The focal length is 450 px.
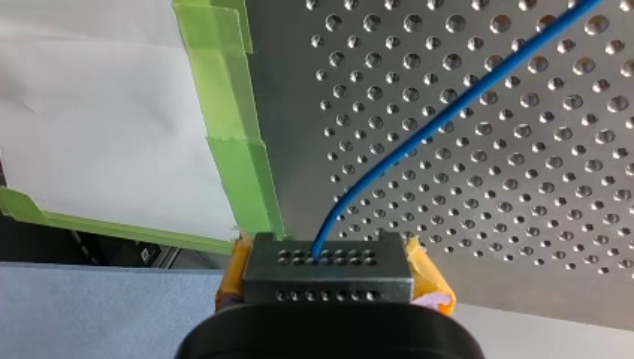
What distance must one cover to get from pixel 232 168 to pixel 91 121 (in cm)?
11.8

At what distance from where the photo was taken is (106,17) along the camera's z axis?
0.276m

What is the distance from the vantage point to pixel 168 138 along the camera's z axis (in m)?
0.335

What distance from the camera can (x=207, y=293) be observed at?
43.8cm

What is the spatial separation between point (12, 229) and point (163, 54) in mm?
601

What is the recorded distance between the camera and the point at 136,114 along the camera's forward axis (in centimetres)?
32.8

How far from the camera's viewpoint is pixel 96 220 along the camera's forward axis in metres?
0.462

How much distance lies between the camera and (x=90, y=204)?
1.443 feet

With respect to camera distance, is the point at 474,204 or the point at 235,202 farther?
the point at 235,202

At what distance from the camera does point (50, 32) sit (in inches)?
11.83

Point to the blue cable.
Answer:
(449, 112)

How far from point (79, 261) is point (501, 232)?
0.776 meters

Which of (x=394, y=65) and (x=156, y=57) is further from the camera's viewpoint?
(x=156, y=57)

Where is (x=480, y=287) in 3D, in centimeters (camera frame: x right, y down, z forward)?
(12.8, 7.6, 35.9)

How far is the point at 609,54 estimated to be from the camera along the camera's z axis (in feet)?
0.684

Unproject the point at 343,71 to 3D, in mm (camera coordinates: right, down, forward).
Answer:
(14, -68, 253)

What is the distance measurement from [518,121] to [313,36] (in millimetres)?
120

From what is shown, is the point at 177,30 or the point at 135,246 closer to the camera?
the point at 177,30
